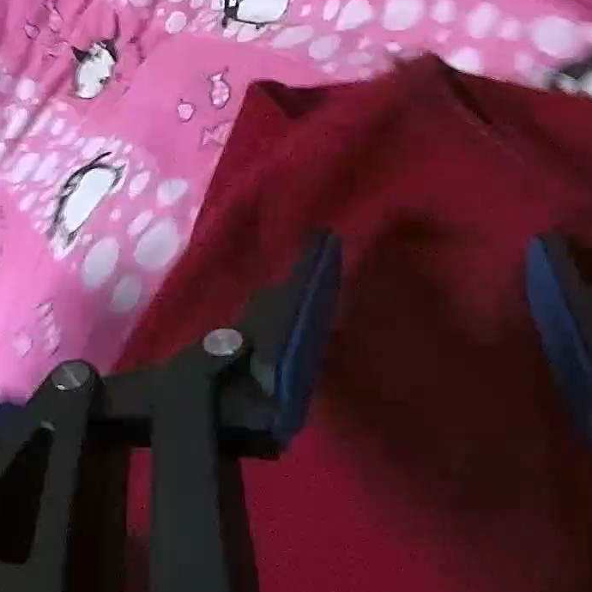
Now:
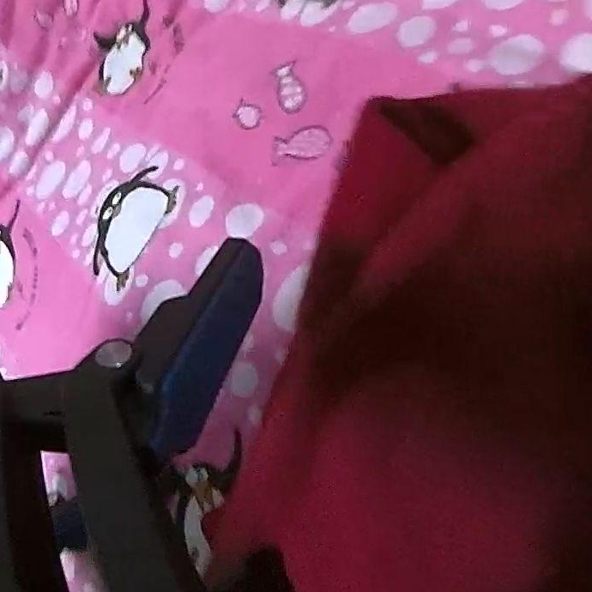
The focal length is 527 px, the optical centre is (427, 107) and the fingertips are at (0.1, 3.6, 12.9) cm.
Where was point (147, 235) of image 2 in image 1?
[94, 204]
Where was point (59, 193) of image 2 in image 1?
[30, 177]
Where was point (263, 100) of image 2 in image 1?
[198, 99]
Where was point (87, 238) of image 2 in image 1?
[47, 211]
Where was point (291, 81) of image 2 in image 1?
[221, 84]
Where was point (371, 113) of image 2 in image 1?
[257, 88]
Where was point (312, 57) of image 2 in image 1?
[240, 66]
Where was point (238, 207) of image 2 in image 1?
[168, 180]
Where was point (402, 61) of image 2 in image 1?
[309, 69]
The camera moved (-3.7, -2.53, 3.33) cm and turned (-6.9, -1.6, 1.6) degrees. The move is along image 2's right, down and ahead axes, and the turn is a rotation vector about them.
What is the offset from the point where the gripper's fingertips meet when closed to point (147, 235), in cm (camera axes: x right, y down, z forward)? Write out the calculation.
Match in image 1: (94, 204)
Lens distortion: large, but it mostly cancels out here
With the camera's turn undone = (94, 204) rotated by (6.9, 1.6, -1.6) degrees = (121, 147)
Disparity in y = 147 - 235 = -88 px
Pixels from centre = 147 - 107 = 40 px
Depth = (focal length * move down - pixels from centre * move ahead) / disparity = (527 * (-2.53) - 40 * 3.33) / (-88) = (-1333.31 - 133.2) / (-88) = -1466.51 / (-88) = 16.7 cm
Right of the camera ≈ -10.2 cm
Down from the camera ≈ 4.6 cm
From the fingertips = (right, down, depth) - fingertips = (-10.2, 4.6, 16.7) - (0.1, 3.6, 12.9) = (-10.3, 1.0, 3.8) cm
Between the fingers? no
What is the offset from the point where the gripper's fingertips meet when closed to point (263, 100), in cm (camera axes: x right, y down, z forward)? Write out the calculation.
Match in image 1: (198, 99)
Lens distortion: large, but it mostly cancels out here
With the camera's turn undone = (198, 99) rotated by (6.9, 1.6, -1.6) degrees = (212, 42)
Disparity in y = 42 - 100 = -58 px
Pixels from centre = 42 - 107 = -65 px
Depth = (focal length * move down - pixels from centre * move ahead) / disparity = (527 * (-2.53) - (-65) * 3.33) / (-58) = (-1333.31 - (-216.45)) / (-58) = -1116.86 / (-58) = 19.3 cm
Right of the camera ≈ -6.3 cm
Down from the camera ≈ -0.2 cm
From the fingertips = (right, down, depth) - fingertips = (-6.3, -0.2, 19.3) - (0.1, 3.6, 12.9) = (-6.4, -3.8, 6.4) cm
Between the fingers? no
